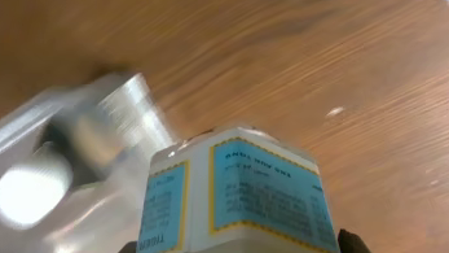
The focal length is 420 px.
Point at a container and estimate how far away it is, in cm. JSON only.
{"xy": [237, 252], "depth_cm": 7.3}
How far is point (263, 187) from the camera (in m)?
0.086
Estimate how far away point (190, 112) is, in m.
0.310
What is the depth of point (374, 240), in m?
0.320
